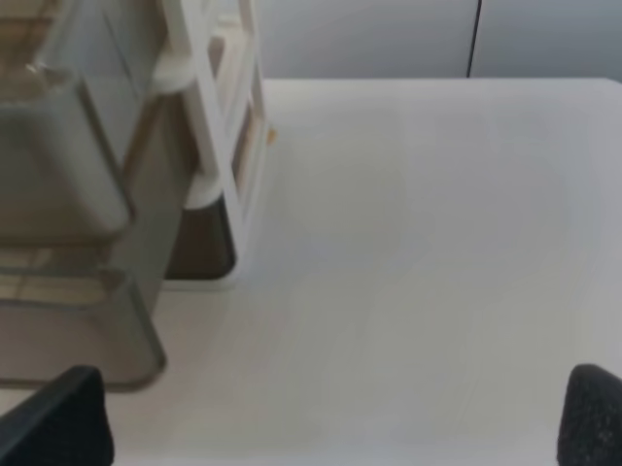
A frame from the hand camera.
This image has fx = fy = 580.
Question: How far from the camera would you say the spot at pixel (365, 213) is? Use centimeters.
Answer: 53.0

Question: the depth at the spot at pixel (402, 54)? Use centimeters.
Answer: 71.5

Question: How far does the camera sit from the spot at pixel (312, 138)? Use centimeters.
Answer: 60.8

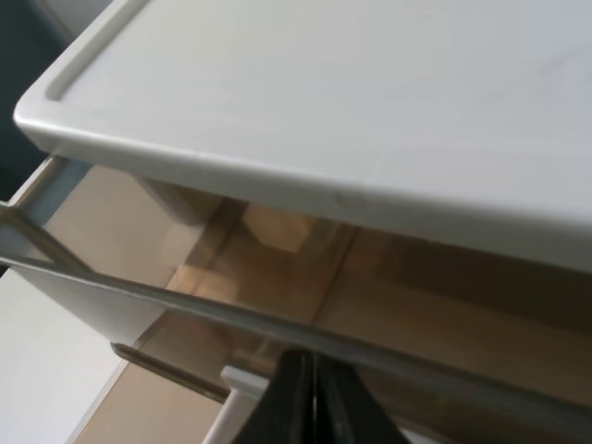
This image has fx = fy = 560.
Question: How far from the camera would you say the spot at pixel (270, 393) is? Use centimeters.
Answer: 9.5

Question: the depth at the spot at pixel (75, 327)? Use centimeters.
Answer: 59.4

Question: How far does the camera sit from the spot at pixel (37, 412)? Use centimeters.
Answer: 54.0

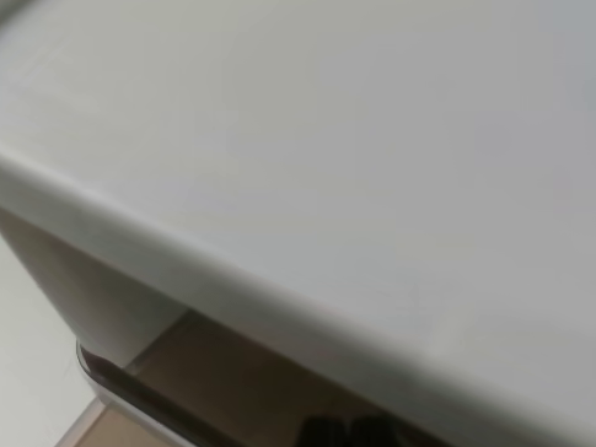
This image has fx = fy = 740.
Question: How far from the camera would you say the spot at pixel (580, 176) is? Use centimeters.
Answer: 11.7

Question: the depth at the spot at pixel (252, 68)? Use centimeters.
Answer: 13.2

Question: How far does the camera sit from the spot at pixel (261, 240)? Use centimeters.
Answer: 10.1

